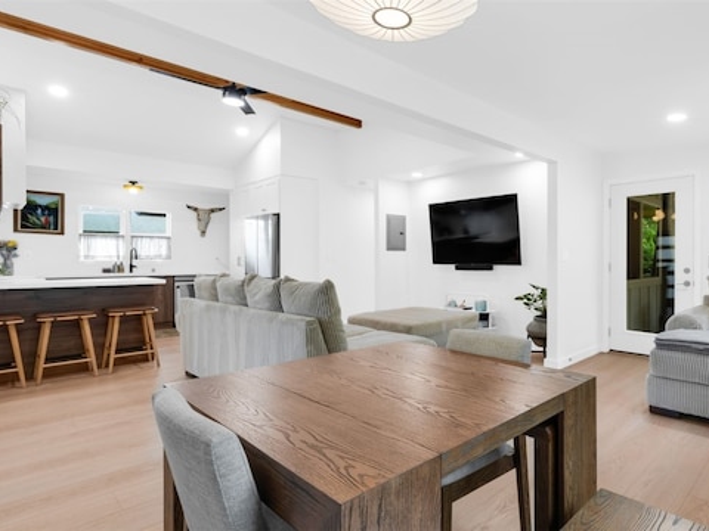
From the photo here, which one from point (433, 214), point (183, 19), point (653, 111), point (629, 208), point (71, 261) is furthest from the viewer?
point (71, 261)

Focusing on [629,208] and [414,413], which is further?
[629,208]

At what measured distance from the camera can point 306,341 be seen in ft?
9.03

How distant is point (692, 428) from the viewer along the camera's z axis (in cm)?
271

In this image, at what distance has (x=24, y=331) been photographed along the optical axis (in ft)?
14.9

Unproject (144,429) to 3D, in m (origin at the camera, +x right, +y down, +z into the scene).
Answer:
(-1.39, 1.10, 3.11)

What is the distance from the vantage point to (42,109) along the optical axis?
18.7 ft

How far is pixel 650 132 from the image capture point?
3.93 metres

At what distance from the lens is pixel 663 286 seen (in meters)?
4.52

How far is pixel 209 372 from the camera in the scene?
4049 millimetres

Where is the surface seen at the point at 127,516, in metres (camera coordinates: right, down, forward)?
(-0.99, 1.12, 2.07)

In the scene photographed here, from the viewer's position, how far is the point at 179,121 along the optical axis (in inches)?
245

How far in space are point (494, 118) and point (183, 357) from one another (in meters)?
3.70

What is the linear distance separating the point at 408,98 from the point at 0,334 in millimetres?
4281

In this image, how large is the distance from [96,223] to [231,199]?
206 centimetres

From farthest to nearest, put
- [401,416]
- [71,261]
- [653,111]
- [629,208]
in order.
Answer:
[71,261], [629,208], [653,111], [401,416]

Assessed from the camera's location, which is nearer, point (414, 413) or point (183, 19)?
point (414, 413)

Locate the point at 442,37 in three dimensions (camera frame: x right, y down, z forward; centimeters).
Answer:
(51, -131, 249)

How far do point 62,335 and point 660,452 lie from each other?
5.24 metres

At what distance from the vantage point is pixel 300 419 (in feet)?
3.69

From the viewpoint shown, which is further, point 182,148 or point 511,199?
point 182,148

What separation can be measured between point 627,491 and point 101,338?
16.1ft

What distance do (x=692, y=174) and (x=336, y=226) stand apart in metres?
4.45
